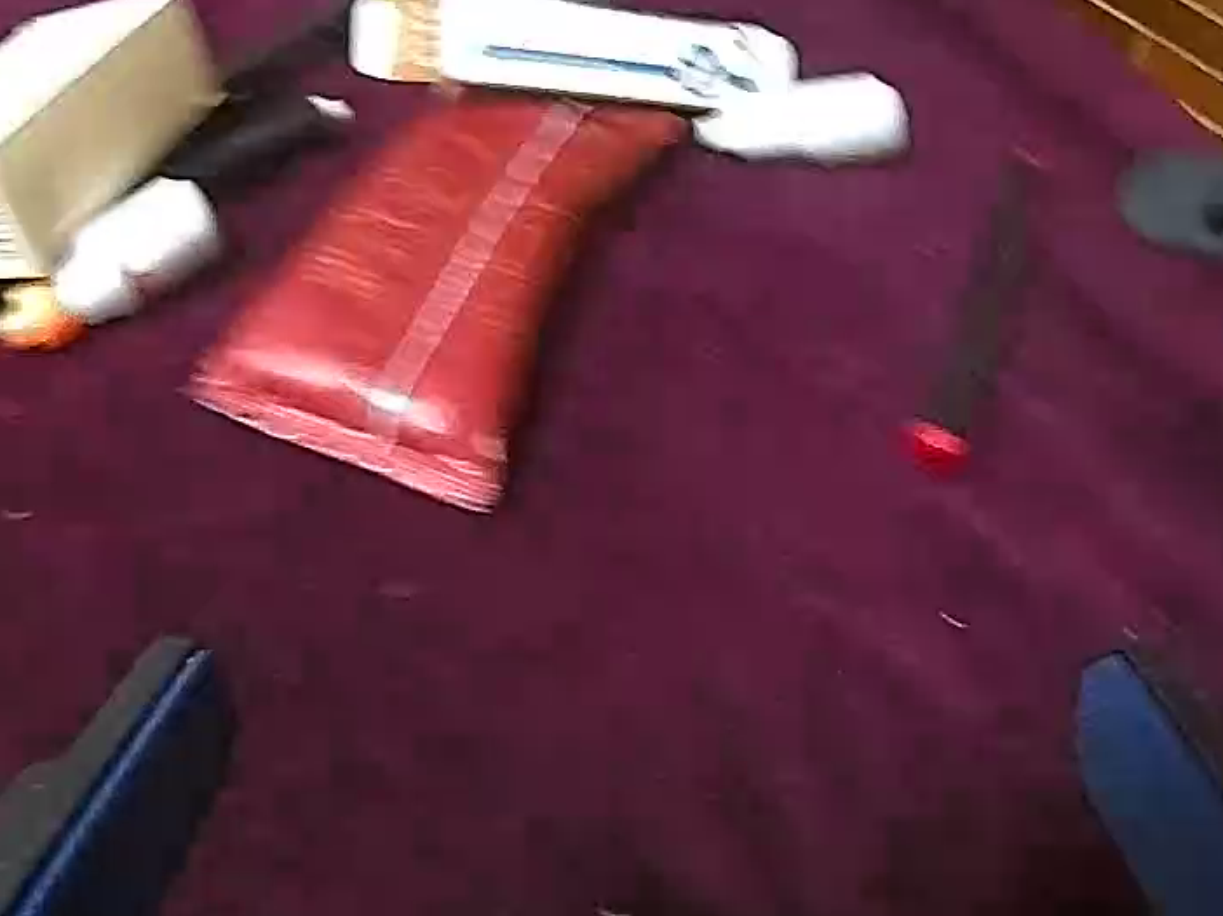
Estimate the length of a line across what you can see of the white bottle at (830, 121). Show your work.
Actual size ≈ 7.2 cm
Opposite edges: (695, 121), (908, 121)
Size in pixels = 908 - 695 = 213 px
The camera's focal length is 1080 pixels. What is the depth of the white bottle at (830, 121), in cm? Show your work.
Distance = focal length × actual size / size in pixels = 1080 × 7.2 / 213 = 36.5 cm
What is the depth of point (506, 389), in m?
0.27
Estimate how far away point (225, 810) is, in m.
0.20
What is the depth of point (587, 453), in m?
0.27
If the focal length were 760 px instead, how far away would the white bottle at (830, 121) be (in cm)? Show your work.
Distance = focal length × actual size / size in pixels = 760 × 7.2 / 213 = 25.7 cm
